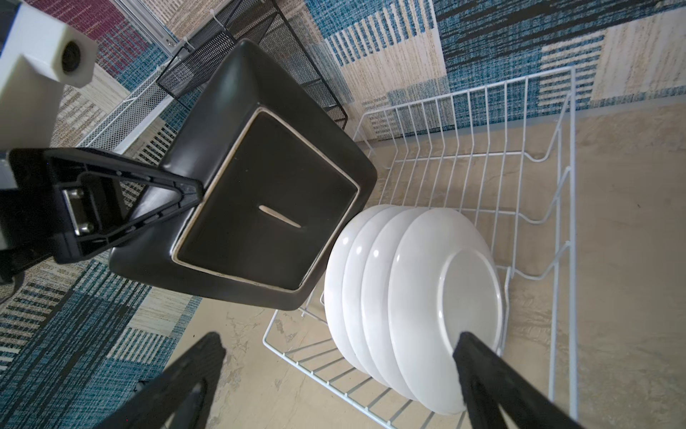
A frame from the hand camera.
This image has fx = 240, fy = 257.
Q: What advance is still needed to bring the fingertips level with the plate at (x=444, y=289)?
Options: 11.0 centimeters | 16.0 centimeters
A: 11.0 centimeters
Q: Does the plate at (x=444, y=289) lie left or right of the jaws?
Options: right | left
A: right
